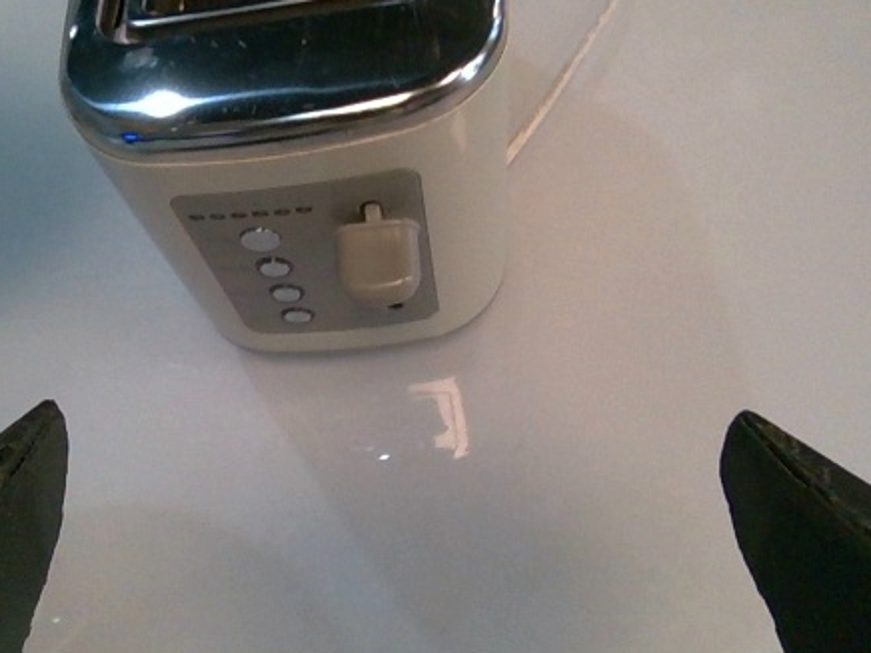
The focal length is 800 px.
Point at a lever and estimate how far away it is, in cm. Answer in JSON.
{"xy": [378, 254], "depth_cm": 26.4}
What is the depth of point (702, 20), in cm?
46.8
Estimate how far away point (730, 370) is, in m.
0.358
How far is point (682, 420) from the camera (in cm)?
34.9
